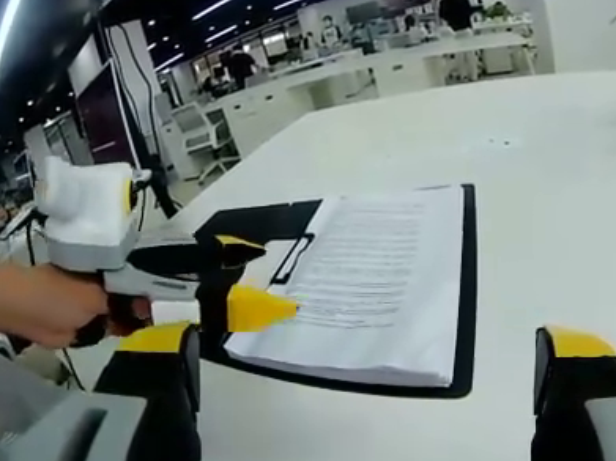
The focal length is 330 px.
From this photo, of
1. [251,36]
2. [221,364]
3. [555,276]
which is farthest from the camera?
[251,36]

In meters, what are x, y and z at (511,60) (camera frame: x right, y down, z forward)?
(2.817, -2.363, 3.587)

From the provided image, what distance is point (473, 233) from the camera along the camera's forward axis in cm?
34.2

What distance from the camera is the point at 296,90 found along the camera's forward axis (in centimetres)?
275.4

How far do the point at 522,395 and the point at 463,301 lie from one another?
0.110 metres

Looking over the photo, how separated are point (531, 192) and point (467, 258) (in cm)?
15.2

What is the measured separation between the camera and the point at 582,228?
0.270 m

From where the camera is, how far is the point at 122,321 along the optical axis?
0.716 ft

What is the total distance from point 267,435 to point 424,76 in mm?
2428

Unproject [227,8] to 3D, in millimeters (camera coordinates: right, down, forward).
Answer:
(-1626, -3917, 4946)

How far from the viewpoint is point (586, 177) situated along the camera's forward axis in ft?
1.083

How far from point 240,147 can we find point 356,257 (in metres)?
2.869

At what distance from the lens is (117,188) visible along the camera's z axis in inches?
7.75

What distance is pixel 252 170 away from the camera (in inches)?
32.60

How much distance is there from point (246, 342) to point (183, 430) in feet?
0.724

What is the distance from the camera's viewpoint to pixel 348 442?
0.207 meters

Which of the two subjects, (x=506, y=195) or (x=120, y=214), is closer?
(x=120, y=214)

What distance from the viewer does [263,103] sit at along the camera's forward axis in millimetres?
2716

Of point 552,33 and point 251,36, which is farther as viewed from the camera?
point 251,36

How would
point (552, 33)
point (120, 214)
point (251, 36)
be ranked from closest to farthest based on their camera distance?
point (120, 214) < point (552, 33) < point (251, 36)

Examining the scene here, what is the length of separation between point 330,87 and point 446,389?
3529mm

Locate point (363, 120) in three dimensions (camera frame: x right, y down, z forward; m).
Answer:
(0.153, -0.313, 0.900)

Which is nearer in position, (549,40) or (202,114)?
(549,40)
